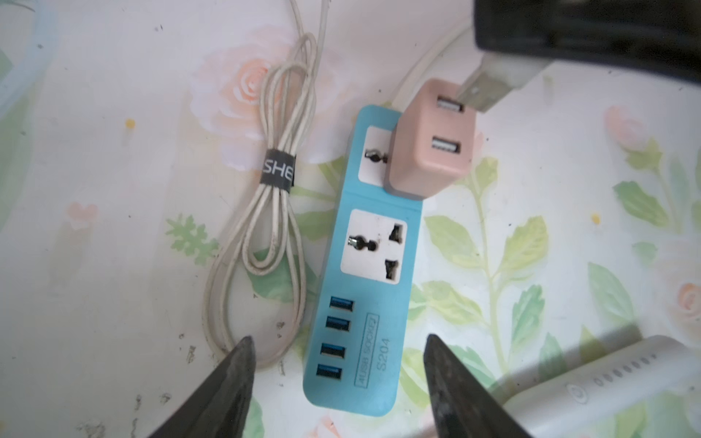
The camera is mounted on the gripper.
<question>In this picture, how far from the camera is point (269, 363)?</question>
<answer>It's roughly 149 millimetres from the lens.</answer>
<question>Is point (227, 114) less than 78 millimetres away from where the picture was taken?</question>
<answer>no</answer>
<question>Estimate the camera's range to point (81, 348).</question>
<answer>138 millimetres from the camera.</answer>
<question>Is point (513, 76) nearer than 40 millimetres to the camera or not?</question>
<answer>no</answer>
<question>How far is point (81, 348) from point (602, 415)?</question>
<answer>305 millimetres</answer>
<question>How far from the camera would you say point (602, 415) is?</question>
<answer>Point (602, 415) sits about 147 millimetres away.</answer>
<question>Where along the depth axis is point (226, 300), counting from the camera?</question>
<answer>About 152 millimetres.</answer>
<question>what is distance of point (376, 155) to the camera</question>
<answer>The camera is 151 millimetres from point (376, 155).</answer>
